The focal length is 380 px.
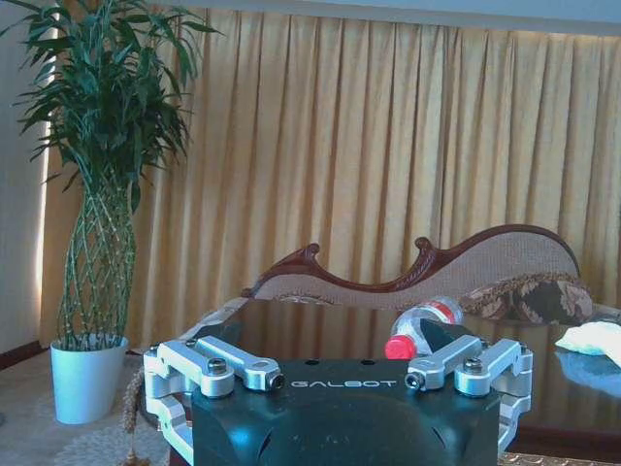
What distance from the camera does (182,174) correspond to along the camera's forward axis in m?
2.490

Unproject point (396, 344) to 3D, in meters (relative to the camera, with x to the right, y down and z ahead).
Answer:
(0.094, 0.119, 0.428)

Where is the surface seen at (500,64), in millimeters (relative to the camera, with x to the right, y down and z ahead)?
(1226, -1133, 2479)

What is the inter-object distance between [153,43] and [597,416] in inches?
110.73

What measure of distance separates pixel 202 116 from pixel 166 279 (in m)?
1.089

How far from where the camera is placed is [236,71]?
2472mm

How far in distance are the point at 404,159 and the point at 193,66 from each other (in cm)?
146.7

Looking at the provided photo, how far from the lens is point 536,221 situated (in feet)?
8.070

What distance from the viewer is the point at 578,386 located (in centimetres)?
42.9

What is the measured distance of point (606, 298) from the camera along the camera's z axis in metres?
2.386

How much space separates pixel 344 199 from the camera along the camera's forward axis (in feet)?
8.108

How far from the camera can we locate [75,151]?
5.750 feet

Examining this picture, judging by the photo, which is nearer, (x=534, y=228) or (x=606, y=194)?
(x=534, y=228)

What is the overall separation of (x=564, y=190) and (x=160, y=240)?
2.652 metres

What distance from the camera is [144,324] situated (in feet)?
8.152

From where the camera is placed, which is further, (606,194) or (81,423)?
(606,194)

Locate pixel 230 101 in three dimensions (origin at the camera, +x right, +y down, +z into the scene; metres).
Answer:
(-0.536, -0.886, 2.475)

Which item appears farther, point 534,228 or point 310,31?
point 310,31

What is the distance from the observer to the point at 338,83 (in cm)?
246.8

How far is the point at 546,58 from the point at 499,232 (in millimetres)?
1398

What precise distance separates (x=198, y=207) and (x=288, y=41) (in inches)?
48.33
